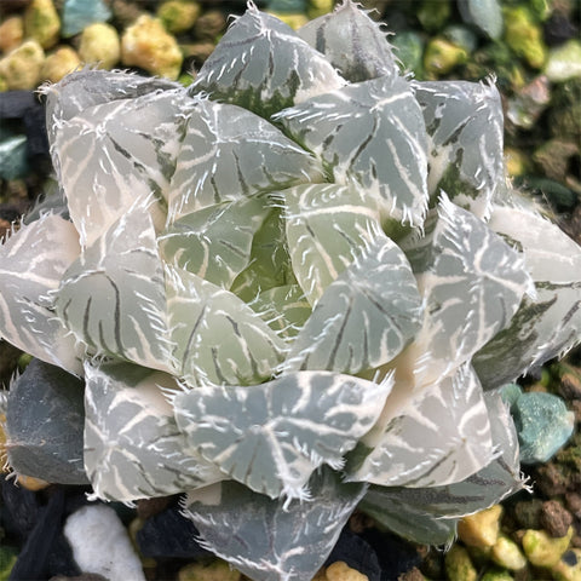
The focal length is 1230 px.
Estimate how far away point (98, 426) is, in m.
0.106
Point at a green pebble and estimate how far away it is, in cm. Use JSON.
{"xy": [541, 425], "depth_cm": 13.6}
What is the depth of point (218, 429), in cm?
10.3
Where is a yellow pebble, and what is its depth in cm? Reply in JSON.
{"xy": [545, 547], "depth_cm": 13.4}
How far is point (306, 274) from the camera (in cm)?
11.0
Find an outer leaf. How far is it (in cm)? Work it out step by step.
Position in the image: (281, 427)
Endpoints: (189, 439), (380, 410)
Size in pixels = sqrt((380 - 189)**2 + (439 - 410)**2) = 193 px
Real size ~ 1.6 cm
Distance = focal length * real size / size in pixels = 1230 * 1.6 / 193 = 10.2 cm
